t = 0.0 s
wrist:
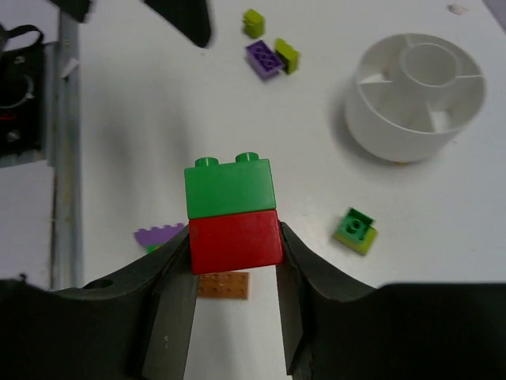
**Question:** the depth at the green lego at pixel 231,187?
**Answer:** roughly 0.111 metres

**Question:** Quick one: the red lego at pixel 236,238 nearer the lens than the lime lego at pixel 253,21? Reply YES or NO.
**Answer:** YES

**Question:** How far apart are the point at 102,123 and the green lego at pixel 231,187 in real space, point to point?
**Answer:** roughly 0.439 metres

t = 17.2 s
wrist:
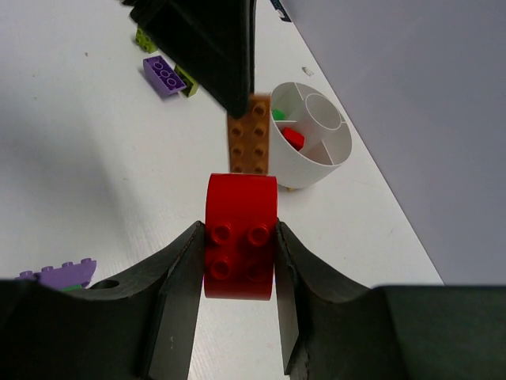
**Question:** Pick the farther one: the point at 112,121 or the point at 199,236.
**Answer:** the point at 112,121

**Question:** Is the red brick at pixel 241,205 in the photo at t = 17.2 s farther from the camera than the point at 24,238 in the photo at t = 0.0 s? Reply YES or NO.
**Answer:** NO

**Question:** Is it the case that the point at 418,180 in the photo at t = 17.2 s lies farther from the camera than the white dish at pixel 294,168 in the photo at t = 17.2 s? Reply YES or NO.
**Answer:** YES

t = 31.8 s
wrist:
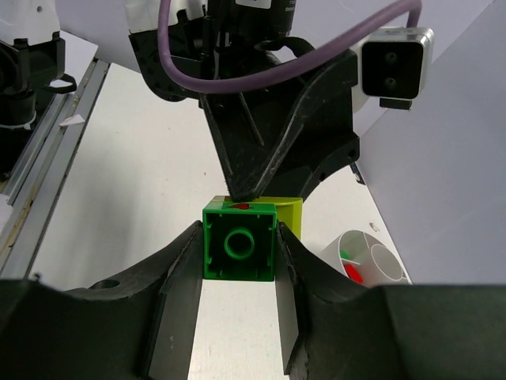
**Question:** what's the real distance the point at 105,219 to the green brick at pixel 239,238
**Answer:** roughly 0.341 metres

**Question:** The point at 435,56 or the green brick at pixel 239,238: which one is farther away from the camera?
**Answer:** the point at 435,56

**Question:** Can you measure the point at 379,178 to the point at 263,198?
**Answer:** roughly 0.764 metres

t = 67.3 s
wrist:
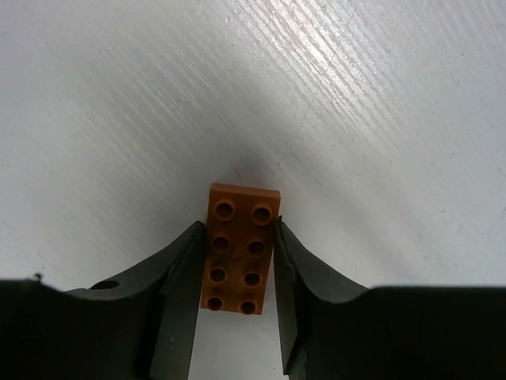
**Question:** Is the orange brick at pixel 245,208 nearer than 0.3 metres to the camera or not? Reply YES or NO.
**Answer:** YES

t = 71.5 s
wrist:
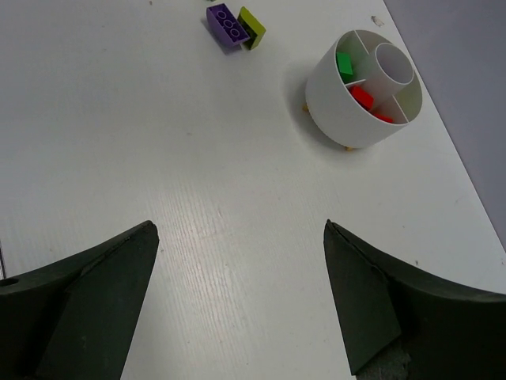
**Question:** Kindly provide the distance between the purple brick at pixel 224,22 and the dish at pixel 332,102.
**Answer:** roughly 0.187 metres

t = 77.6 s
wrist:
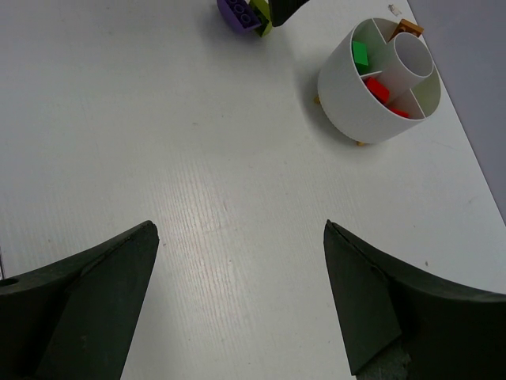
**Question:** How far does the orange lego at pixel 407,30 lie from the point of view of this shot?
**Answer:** roughly 0.402 metres

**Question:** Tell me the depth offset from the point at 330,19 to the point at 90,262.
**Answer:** roughly -0.412 metres

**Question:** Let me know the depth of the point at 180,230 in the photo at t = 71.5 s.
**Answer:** roughly 0.342 metres

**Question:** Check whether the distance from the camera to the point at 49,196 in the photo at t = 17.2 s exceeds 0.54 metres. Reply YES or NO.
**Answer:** NO

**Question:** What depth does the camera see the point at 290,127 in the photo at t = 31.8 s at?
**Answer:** roughly 0.169 metres

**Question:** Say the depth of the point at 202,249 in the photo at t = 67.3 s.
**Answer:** roughly 0.133 metres

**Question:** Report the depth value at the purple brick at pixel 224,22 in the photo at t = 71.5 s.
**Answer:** roughly 0.424 metres

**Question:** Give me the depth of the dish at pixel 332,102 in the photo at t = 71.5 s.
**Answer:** roughly 0.398 metres

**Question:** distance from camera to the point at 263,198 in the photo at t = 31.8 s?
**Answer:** roughly 0.163 metres

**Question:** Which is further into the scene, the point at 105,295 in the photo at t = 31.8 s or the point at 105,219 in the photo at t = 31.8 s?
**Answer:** the point at 105,219 in the photo at t = 31.8 s

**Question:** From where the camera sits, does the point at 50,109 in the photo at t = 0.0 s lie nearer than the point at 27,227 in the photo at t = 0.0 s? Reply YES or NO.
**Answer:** NO

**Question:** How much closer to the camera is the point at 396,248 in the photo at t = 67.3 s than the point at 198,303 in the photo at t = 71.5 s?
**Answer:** 0.174 metres

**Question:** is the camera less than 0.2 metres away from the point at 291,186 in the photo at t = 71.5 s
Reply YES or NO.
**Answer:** NO

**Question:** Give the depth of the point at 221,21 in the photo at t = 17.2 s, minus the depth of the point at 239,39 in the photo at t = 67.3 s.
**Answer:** 0.056 metres

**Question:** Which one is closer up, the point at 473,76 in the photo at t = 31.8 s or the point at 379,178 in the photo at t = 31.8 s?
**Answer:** the point at 473,76 in the photo at t = 31.8 s

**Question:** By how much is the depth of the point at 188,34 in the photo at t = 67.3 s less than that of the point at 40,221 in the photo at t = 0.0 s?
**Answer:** 0.295 metres

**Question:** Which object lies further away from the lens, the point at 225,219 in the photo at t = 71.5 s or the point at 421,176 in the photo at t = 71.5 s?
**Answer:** the point at 421,176 in the photo at t = 71.5 s

